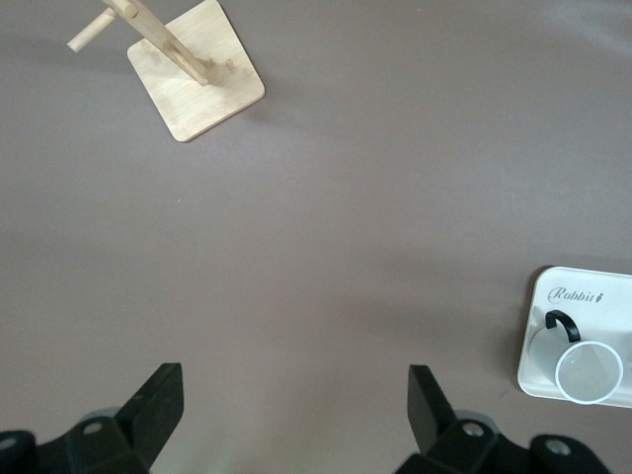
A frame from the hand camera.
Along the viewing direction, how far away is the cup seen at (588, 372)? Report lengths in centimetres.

57.7cm

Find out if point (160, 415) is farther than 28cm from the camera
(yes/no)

No

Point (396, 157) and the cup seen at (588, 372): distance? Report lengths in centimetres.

43.9cm

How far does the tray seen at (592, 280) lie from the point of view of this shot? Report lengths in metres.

0.612m

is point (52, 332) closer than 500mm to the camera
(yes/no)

No

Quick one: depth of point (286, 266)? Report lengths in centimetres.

62.2cm

